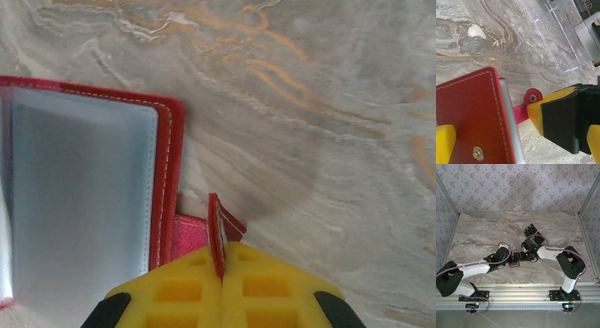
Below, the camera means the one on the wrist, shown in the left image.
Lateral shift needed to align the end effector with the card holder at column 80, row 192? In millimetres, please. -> left 52 millimeters
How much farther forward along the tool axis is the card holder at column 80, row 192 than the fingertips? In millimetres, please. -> 22 millimeters
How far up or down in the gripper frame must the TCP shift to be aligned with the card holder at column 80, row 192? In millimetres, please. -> up 10 millimeters
